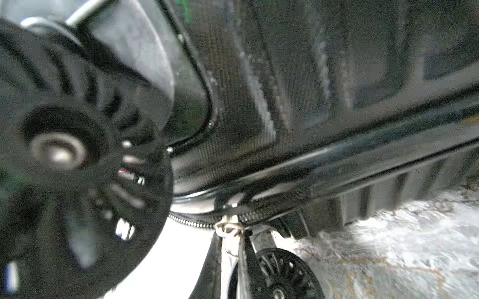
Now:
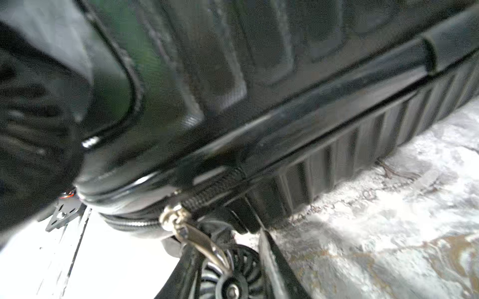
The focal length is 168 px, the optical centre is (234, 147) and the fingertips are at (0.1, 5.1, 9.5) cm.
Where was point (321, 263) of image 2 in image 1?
[376, 271]
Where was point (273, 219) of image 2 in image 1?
[322, 224]
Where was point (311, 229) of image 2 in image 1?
[365, 234]
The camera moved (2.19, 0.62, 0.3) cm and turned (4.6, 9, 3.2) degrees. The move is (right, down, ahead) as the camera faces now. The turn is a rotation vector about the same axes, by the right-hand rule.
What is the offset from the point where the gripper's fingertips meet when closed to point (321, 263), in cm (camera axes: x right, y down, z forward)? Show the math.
Match in image 1: (376, 271)
Lens distortion: small
With the camera's turn undone = (376, 271) rotated by (-4.6, -9, -3.2) degrees = (349, 270)
Parallax in x = 349 - 321 = 28 px
Pixels from centre = 349 - 234 = 115 px
Depth = (focal length × move right - pixels from centre × move ahead) / parallax = (168 × 2.19 - 115 × 0.3) / 28 = (367.92 - 34.5) / 28 = 333.42 / 28 = 11.9 cm
Right of the camera ≈ 6.2 cm
Down from the camera ≈ 7.7 cm
Offset = (right, down, depth) - fingertips = (6.2, 7.7, 11.9) - (0.1, 5.1, 9.5) = (6.1, 2.6, 2.4) cm
Would the fingertips close on that exact spot? no
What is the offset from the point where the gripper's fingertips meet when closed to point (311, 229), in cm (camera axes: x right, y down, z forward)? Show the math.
Match in image 1: (365, 234)
Lens distortion: small
With the camera's turn undone = (365, 234) rotated by (-4.6, -9, -3.2) degrees = (336, 235)
Parallax in x = 336 - 311 = 25 px
Pixels from centre = 336 - 234 = 102 px
Depth = (focal length × move right - pixels from centre × move ahead) / parallax = (168 × 2.19 - 102 × 0.3) / 25 = (367.92 - 30.6) / 25 = 337.32 / 25 = 13.5 cm
Right of the camera ≈ 6.2 cm
Down from the camera ≈ 6.2 cm
Offset = (right, down, depth) - fingertips = (6.2, 6.2, 13.5) - (0.1, 5.1, 9.5) = (6.1, 1.1, 4.0) cm
Would the fingertips close on that exact spot? no
